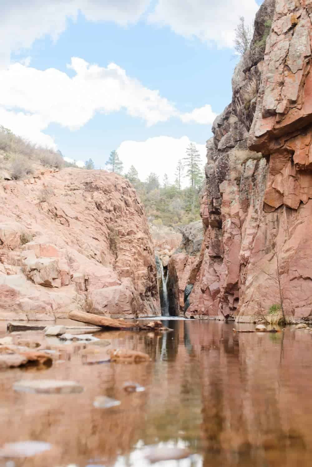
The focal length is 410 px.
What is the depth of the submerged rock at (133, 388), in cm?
332.2
